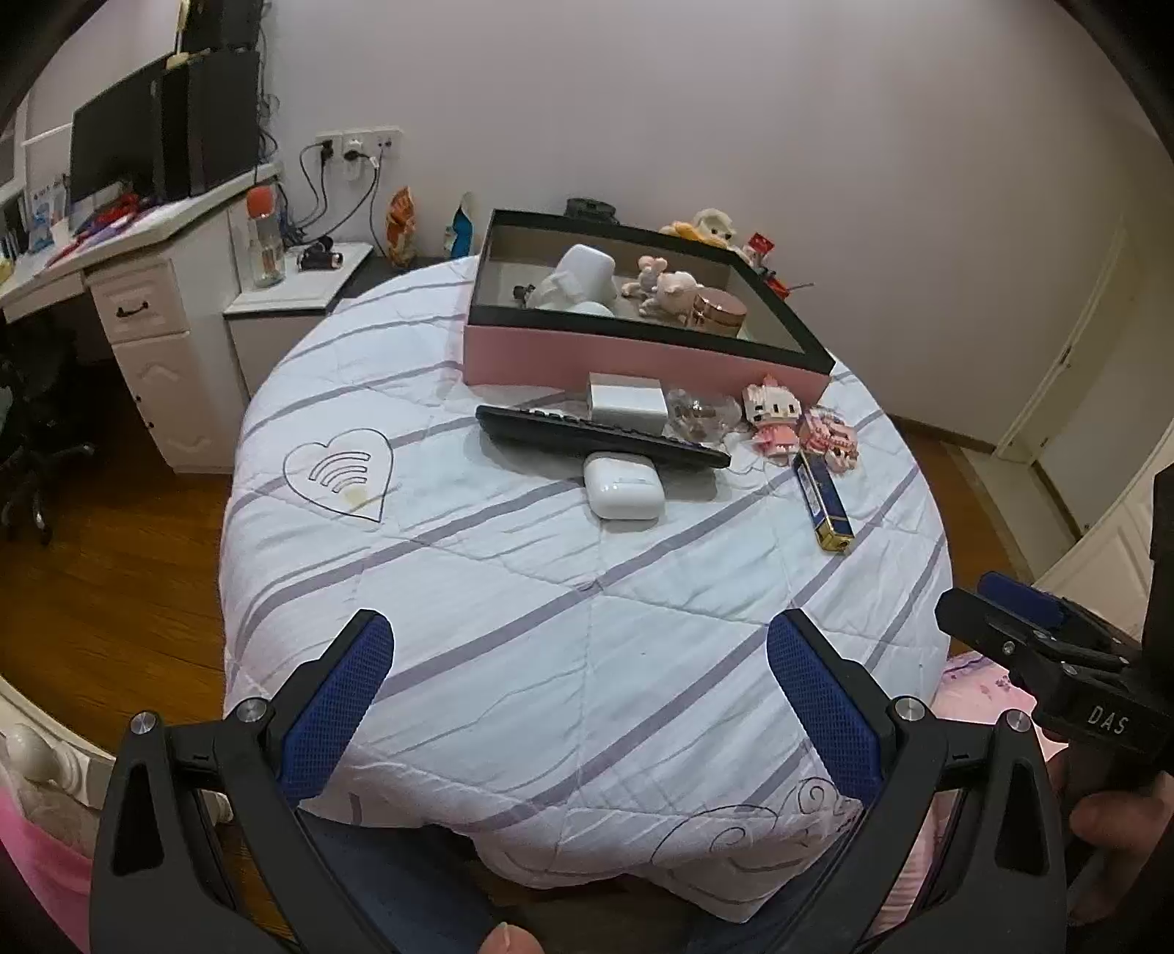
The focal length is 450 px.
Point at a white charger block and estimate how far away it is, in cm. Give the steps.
Position in the image: (617, 398)
Edges: (588, 399), (666, 408)
Apparent span = √((666 - 588)² + (408 - 399)²) = 79 px
Actual span ≈ 5.0 cm
Distance = focal length × actual span / apparent span = 450 × 5.0 / 79 = 28.5 cm
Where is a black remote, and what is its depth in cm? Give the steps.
Position in the image: (548, 428)
Edges: (476, 414), (727, 466)
Apparent span = √((727 - 476)² + (466 - 414)²) = 256 px
Actual span ≈ 14.6 cm
Distance = focal length × actual span / apparent span = 450 × 14.6 / 256 = 25.7 cm
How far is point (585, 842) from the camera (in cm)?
13.6
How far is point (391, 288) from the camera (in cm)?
36.5
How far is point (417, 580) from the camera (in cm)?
19.1
